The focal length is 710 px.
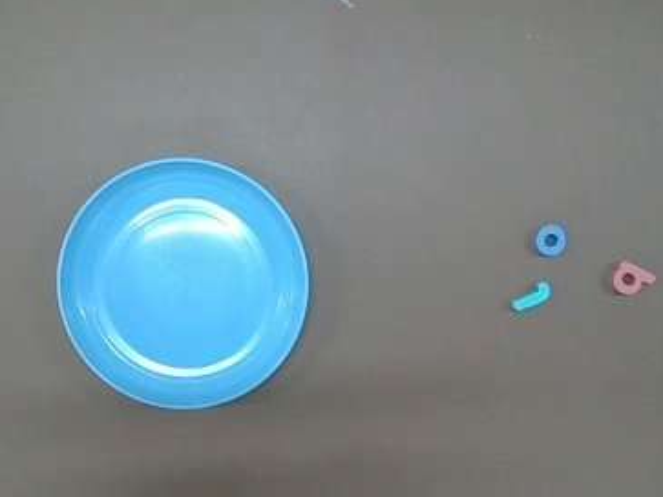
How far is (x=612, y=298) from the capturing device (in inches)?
24.21

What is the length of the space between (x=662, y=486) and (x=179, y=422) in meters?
0.421

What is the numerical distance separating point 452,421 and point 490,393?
1.57 inches

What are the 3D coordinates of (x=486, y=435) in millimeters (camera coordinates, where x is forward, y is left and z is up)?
(604, -131, -160)

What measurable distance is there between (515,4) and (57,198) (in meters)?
0.401

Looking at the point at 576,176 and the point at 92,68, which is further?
the point at 576,176

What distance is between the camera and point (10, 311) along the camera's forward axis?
0.558 m

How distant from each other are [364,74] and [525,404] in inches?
12.06

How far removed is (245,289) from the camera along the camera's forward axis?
0.574 metres

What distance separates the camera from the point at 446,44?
0.596 metres

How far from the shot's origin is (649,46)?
0.615 meters

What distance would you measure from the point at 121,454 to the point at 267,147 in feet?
0.926

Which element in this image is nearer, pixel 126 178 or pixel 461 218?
pixel 126 178

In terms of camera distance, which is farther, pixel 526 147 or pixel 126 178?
pixel 526 147

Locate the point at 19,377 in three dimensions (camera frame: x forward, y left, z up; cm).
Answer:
(55.9, 25.9, -10.6)

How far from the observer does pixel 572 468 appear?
613mm

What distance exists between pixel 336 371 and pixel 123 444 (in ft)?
0.623

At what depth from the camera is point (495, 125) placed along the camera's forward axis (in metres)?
0.601

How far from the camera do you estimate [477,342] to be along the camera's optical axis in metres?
0.602

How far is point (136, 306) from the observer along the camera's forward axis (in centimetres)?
56.3

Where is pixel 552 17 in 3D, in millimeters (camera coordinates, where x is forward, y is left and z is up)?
(605, -176, 184)
